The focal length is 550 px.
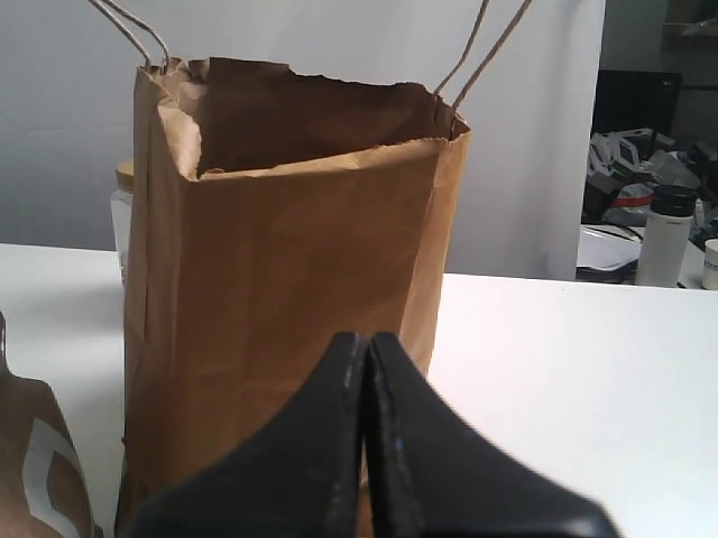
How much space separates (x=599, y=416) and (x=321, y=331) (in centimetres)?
31.5

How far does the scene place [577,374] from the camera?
51.8 centimetres

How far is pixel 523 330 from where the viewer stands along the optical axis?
588 millimetres

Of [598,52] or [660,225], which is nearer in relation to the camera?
[598,52]

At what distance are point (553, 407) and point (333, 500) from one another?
0.466m

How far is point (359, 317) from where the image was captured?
266 millimetres

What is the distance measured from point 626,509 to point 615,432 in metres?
0.080

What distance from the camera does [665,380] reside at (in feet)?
1.685

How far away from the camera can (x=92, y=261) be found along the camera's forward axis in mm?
720

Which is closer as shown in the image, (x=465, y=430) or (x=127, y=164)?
(x=465, y=430)

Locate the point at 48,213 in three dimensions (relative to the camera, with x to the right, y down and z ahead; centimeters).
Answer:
(-56.4, -6.1, 101.9)

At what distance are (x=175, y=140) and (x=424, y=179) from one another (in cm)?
10.8

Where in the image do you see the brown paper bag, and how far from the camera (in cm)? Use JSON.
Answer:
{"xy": [282, 281], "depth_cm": 24.9}

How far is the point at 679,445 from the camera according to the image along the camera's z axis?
1.435ft

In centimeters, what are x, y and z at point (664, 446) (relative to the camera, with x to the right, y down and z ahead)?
(24.0, 15.6, 43.6)

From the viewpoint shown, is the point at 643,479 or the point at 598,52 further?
the point at 598,52

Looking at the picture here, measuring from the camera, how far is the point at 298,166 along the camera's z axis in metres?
0.231

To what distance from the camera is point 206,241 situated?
0.235 meters
